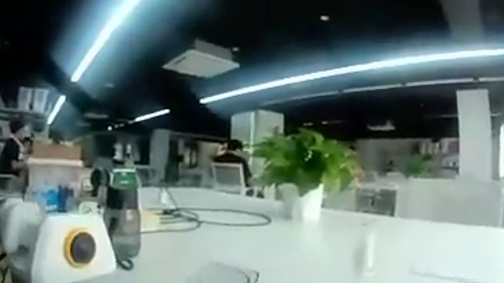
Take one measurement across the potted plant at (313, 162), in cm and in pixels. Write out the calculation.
Real size ≈ 26.2 cm
Endpoints: (278, 188), (340, 143)
Size in the image = √((340 - 278)² + (188 - 143)²) = 77 px
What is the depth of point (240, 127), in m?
5.942
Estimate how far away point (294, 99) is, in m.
5.311
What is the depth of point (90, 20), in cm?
303.1
